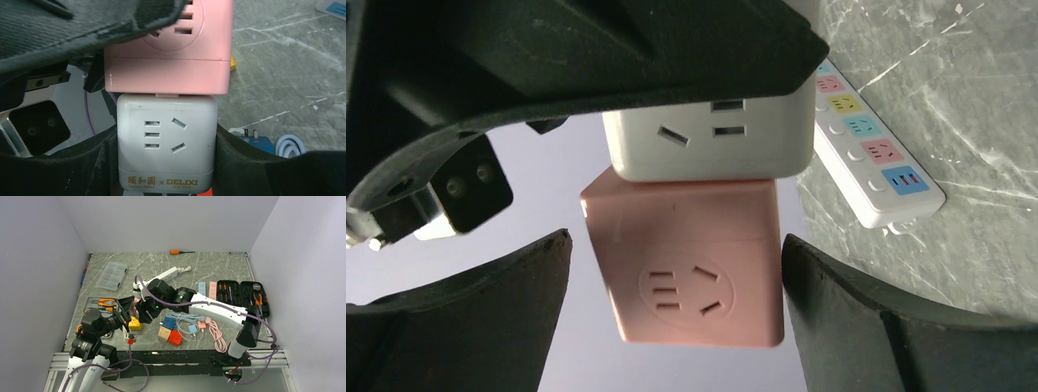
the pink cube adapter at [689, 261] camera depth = 10.7 centimetres
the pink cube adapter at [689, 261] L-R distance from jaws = right: 0.6 centimetres
